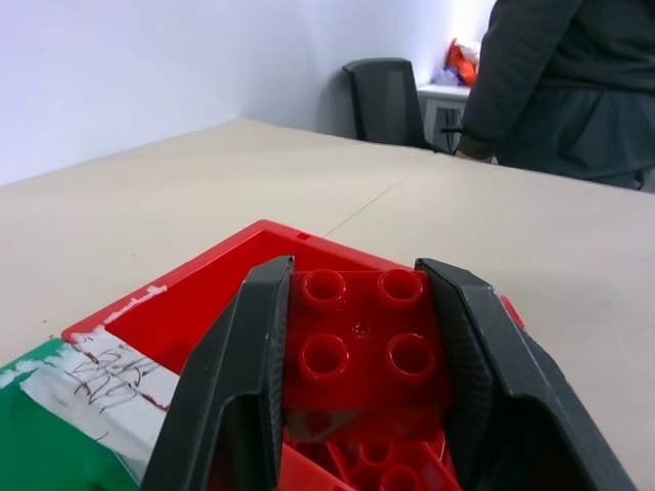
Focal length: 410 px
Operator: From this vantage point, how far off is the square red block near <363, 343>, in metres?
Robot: roughly 0.079 m
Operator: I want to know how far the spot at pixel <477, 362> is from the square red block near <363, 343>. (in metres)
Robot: roughly 0.024 m
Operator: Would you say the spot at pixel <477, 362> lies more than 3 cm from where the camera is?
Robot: yes
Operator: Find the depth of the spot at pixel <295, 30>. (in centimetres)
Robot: roughly 84.5 cm
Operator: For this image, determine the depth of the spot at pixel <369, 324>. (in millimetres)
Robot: roughly 82 mm
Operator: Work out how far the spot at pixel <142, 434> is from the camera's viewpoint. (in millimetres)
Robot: roughly 125 mm
